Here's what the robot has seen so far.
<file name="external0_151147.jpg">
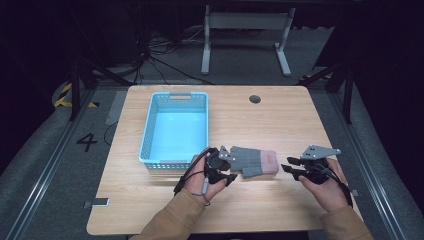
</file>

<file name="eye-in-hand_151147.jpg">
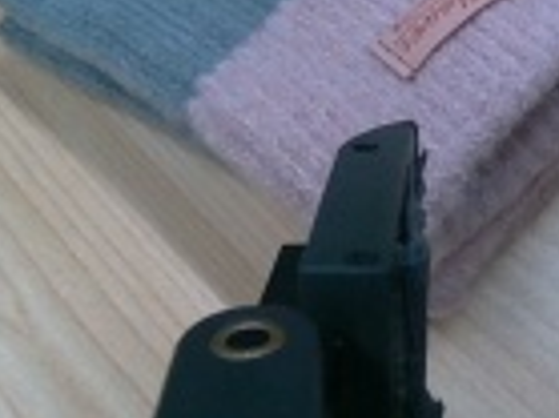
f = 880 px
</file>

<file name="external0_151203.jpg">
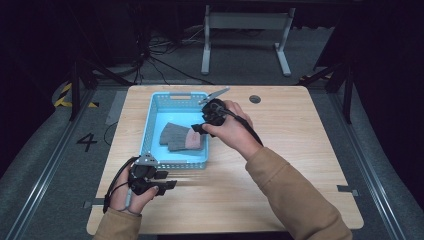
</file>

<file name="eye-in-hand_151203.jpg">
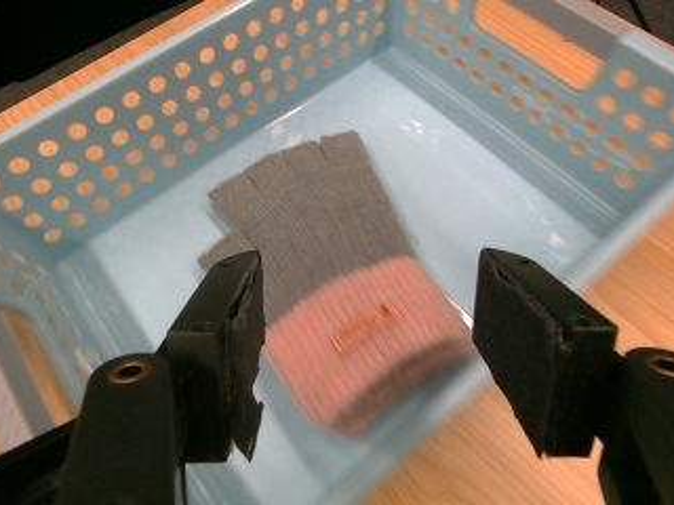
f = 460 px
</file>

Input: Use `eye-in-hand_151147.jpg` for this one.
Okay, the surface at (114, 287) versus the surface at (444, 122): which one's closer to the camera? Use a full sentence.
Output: The surface at (114, 287) and the surface at (444, 122) differ in depth, and the closer of them is the surface at (444, 122).
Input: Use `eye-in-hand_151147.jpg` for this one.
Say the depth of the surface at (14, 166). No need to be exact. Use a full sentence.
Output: The surface at (14, 166) sits 8 inches from the camera.
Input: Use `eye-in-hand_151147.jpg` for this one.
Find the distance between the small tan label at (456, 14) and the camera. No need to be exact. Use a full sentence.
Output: The z-distance from the camera to the small tan label at (456, 14) is 6 inches.
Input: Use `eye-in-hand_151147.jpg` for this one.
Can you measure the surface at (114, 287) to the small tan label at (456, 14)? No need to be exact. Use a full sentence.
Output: distance from the surface at (114, 287) to the small tan label at (456, 14) is roughly 3 inches
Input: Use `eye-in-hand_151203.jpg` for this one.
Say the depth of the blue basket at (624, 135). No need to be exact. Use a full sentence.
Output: From the lens, the blue basket at (624, 135) is about 9 inches away.
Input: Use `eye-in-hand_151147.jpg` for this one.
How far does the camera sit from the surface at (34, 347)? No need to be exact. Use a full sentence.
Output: The distance from the camera to the surface at (34, 347) is 7 inches.
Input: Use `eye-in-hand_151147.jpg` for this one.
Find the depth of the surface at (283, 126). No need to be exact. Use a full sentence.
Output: In camera coordinates, the surface at (283, 126) has a depth of 6 inches.
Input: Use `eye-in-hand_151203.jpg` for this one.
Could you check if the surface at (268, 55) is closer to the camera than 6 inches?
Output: No.
